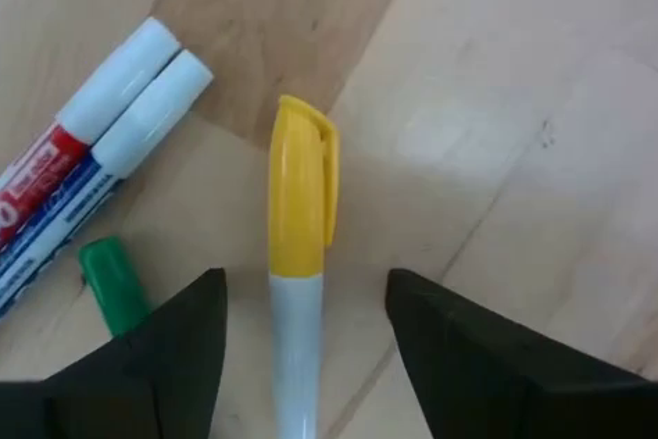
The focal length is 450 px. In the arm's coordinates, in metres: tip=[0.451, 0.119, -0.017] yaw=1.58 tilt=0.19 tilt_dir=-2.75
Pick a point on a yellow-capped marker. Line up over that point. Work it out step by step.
Yellow-capped marker: at (299, 243)
Spot straight below the gripper: (310, 281)
Error right in the picture: about -0.003 m
Error up in the picture: about 0.013 m
Picture right, in the arm's axes = (cos(yaw), sin(yaw)) = (cos(1.58), sin(1.58)) = (-0.009, 1.000)
Picture up, in the arm's axes = (-sin(yaw), cos(yaw)) = (-1.000, -0.009)
Move = error right * picture right + error up * picture up = -0.003 * (-0.009, 1.000) + 0.013 * (-1.000, -0.009) = (-0.013, -0.003) m
Target = tip + move = (0.451, 0.119) + (-0.013, -0.003) = (0.438, 0.116) m
Distance to move = sqrt((-0.013)^2 + (-0.003)^2) = 0.013 m
Lined up before the move (within 0.02 m)? 0.013 < 0.02, so yes
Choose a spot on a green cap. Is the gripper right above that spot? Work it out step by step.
Green cap: at (111, 284)
Spot straight below the gripper: (310, 281)
Error right in the picture: about -0.044 m
Error up in the picture: about 0.002 m
Picture right, in the arm's axes = (cos(yaw), sin(yaw)) = (cos(1.58), sin(1.58)) = (-0.009, 1.000)
Picture up, in the arm's axes = (-sin(yaw), cos(yaw)) = (-1.000, -0.009)
Move = error right * picture right + error up * picture up = -0.044 * (-0.009, 1.000) + 0.002 * (-1.000, -0.009) = (-0.002, -0.044) m
Target = tip + move = (0.451, 0.119) + (-0.002, -0.044) = (0.449, 0.075) m
Distance to move = sqrt((-0.002)^2 + (-0.044)^2) = 0.044 m
Lined up (within 0.02 m)? 0.044 >= 0.02, so no
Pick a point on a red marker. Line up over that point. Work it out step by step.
Red marker: at (7, 209)
Spot straight below the gripper: (310, 281)
Error right in the picture: about -0.065 m
Error up in the picture: about 0.020 m
Picture right, in the arm's axes = (cos(yaw), sin(yaw)) = (cos(1.58), sin(1.58)) = (-0.009, 1.000)
Picture up, in the arm's axes = (-sin(yaw), cos(yaw)) = (-1.000, -0.009)
Move = error right * picture right + error up * picture up = -0.065 * (-0.009, 1.000) + 0.020 * (-1.000, -0.009) = (-0.019, -0.065) m
Target = tip + move = (0.451, 0.119) + (-0.019, -0.065) = (0.432, 0.054) m
Distance to move = sqrt((-0.019)^2 + (-0.065)^2) = 0.068 m
Lined up before the move (within 0.02 m)? 0.068 >= 0.02, so no
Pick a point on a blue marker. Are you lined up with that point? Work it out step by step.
Blue marker: at (58, 236)
Spot straight below the gripper: (310, 281)
Error right in the picture: about -0.055 m
Error up in the picture: about 0.014 m
Picture right, in the arm's axes = (cos(yaw), sin(yaw)) = (cos(1.58), sin(1.58)) = (-0.009, 1.000)
Picture up, in the arm's axes = (-sin(yaw), cos(yaw)) = (-1.000, -0.009)
Move = error right * picture right + error up * picture up = -0.055 * (-0.009, 1.000) + 0.014 * (-1.000, -0.009) = (-0.014, -0.055) m
Target = tip + move = (0.451, 0.119) + (-0.014, -0.055) = (0.437, 0.064) m
Distance to move = sqrt((-0.014)^2 + (-0.055)^2) = 0.057 m
Lined up (within 0.02 m)? 0.057 >= 0.02, so no
